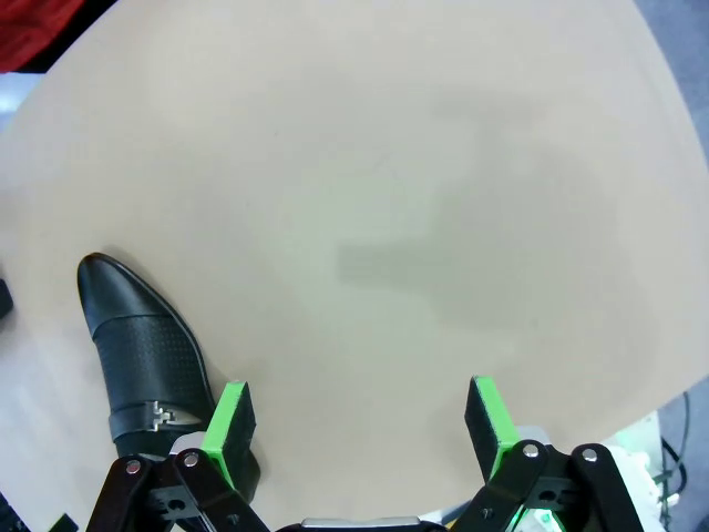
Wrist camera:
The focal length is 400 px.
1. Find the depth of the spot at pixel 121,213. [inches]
12.7 inches.
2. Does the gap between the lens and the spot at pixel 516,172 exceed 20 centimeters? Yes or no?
Yes.
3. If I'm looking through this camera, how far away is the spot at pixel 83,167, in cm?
31.8 centimeters.
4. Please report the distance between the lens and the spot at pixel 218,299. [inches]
12.8 inches.
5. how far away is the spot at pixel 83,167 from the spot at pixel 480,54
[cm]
36.5 centimeters.
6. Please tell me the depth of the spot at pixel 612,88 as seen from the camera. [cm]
24.6 centimeters.
